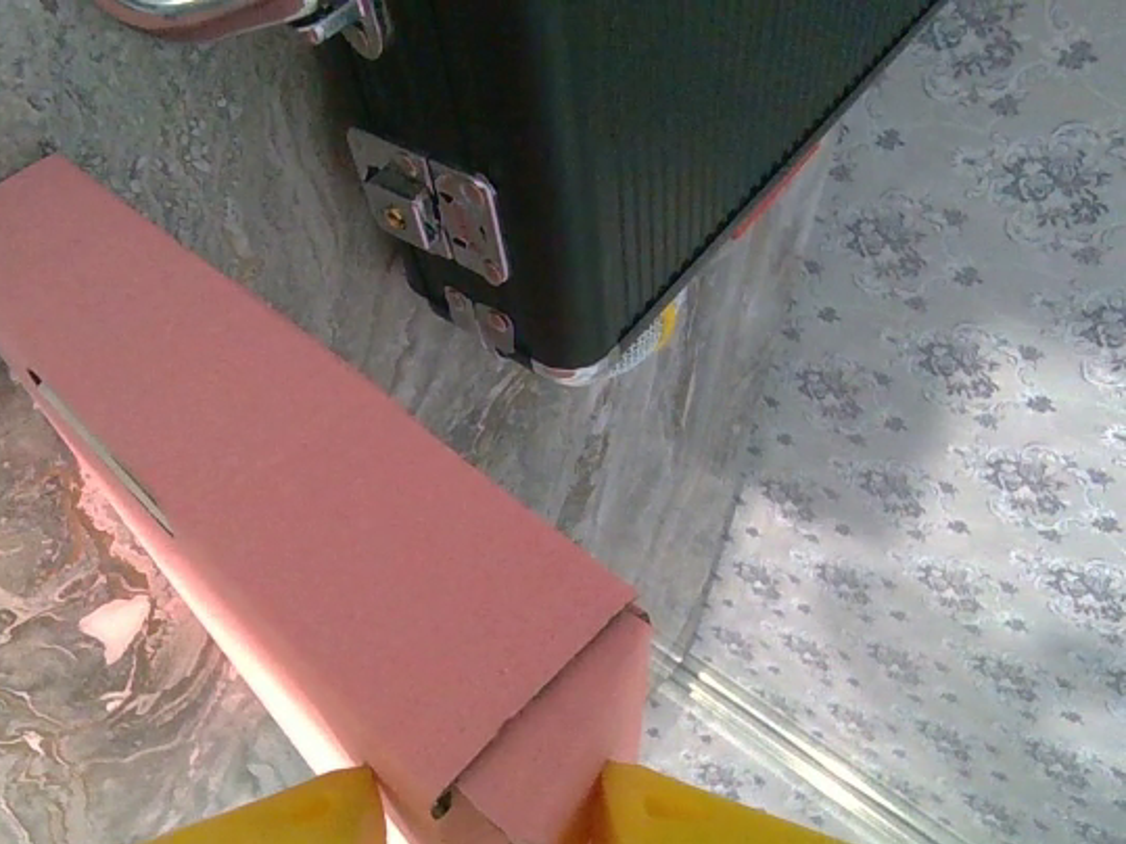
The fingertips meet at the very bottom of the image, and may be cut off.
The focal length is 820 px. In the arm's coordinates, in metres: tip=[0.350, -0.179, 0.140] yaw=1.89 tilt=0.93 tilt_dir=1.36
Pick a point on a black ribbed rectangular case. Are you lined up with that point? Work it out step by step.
Black ribbed rectangular case: pixel (627, 124)
Spot straight below the gripper: (479, 811)
Error right in the picture ≈ 0.108 m
Error up in the picture ≈ 0.022 m
Picture right, in the arm's axes = (cos(yaw), sin(yaw)) = (cos(1.89), sin(1.89)) = (-0.314, 0.949)
Picture up, in the arm's axes = (-sin(yaw), cos(yaw)) = (-0.949, -0.314)
Move = error right * picture right + error up * picture up = 0.108 * (-0.314, 0.949) + 0.022 * (-0.949, -0.314) = (-0.055, 0.096) m
Goal = tip + move = (0.350, -0.179) + (-0.055, 0.096) = (0.295, -0.083) m
Distance to move = sqrt((-0.055)^2 + 0.096^2) = 0.111 m
Lined up (within 0.02 m)? 0.111 >= 0.02, so no
